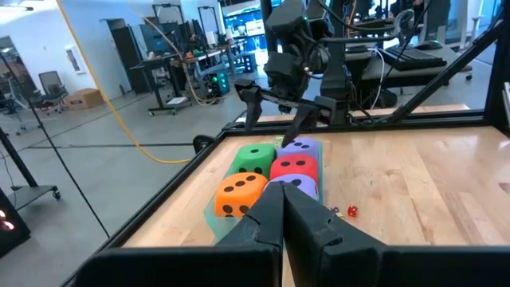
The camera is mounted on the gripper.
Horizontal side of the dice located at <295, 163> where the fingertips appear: left
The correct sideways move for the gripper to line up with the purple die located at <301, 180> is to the right.
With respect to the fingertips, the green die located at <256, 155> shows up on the left side of the frame.
